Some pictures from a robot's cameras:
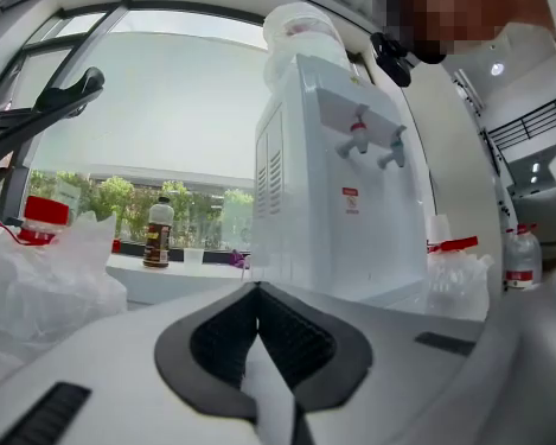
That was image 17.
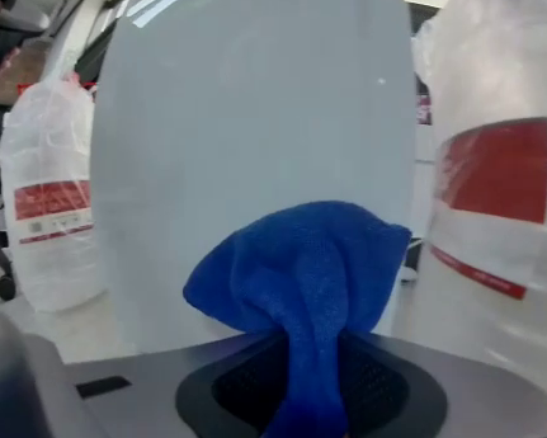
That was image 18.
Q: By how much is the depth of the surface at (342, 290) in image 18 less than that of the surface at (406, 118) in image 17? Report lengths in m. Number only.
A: 1.084
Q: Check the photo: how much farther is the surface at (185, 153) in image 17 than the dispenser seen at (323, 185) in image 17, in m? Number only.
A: 0.596
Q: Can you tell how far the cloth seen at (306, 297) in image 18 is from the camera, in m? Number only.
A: 0.096
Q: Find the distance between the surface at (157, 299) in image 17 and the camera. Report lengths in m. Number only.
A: 0.430
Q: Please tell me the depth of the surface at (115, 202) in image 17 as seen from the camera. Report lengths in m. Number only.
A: 0.717
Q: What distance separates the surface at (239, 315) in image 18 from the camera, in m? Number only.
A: 0.113
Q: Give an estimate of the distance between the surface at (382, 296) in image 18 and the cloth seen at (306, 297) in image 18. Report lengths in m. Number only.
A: 0.046
